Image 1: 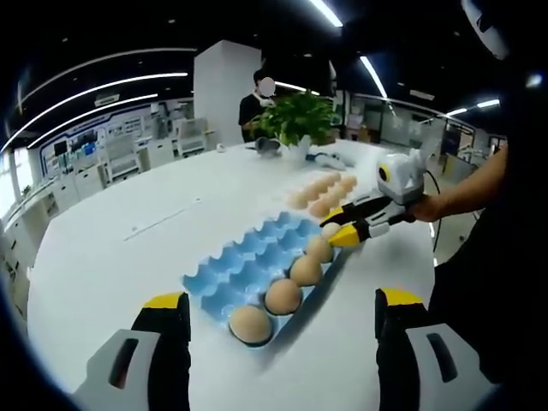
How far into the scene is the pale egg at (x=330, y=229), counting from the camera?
11.0 inches
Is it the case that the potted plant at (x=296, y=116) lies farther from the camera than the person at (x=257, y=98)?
No
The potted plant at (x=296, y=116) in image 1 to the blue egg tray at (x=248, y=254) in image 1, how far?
24.1 inches
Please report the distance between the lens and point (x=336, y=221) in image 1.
11.8 inches
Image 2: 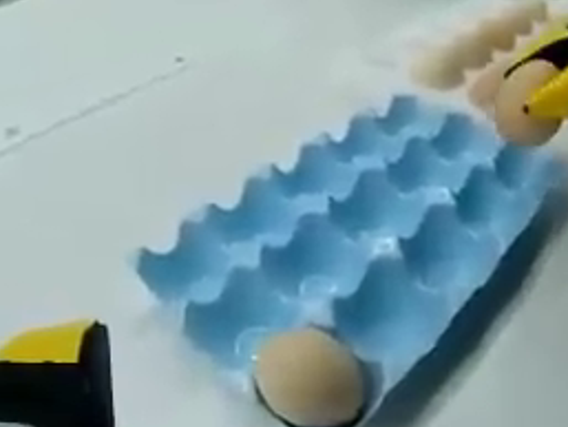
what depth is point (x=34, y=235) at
11.9 inches
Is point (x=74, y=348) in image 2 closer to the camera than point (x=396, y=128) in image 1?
Yes
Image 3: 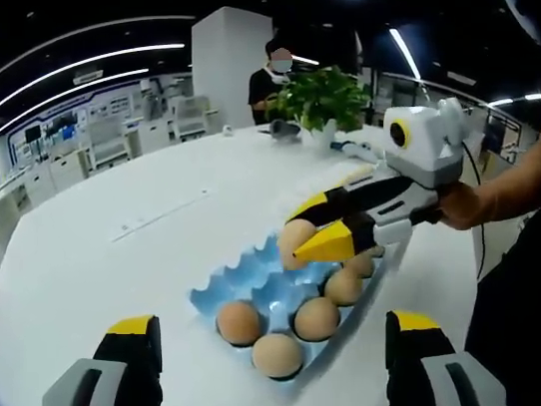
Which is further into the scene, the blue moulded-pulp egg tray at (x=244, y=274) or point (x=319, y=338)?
The blue moulded-pulp egg tray at (x=244, y=274)
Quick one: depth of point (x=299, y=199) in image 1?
14.7 inches
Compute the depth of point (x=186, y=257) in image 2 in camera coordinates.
10.0 inches
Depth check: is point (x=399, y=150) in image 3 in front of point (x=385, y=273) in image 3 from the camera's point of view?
Yes
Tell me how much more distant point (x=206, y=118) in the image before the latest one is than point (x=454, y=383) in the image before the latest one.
7.4 inches
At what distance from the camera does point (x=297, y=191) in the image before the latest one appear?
11.2 inches
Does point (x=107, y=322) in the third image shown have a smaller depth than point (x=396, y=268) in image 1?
Yes
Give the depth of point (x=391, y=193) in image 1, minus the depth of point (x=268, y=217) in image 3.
-5.9 inches
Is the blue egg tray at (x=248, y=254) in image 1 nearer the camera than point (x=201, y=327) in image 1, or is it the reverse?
Point (x=201, y=327) in image 1
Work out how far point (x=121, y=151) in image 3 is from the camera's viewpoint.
74.0 inches
